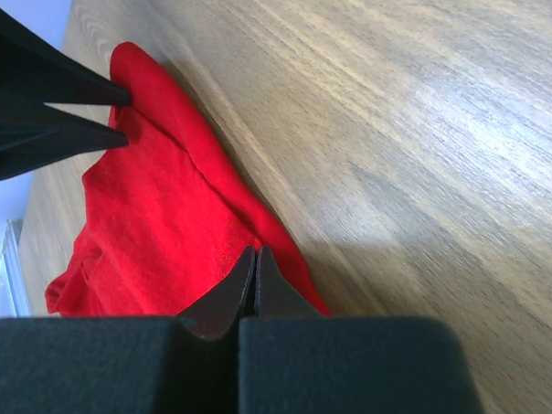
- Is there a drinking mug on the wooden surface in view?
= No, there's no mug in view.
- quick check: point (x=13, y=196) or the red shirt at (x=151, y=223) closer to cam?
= red shirt at (x=151, y=223)
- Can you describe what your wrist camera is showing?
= A piece of bright red fabric lies loosely bunched on a wooden surface with visible grain. Black gripper fingers reach in from the left, touching or close to a raised edge of the cloth, and more dark gripper parts fill the bottom of the view.
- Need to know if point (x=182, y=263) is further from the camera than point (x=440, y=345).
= Yes
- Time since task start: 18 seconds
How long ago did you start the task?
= I started the task 18 seconds ago.
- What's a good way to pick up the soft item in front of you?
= Pinch a raised fold and lift gently.
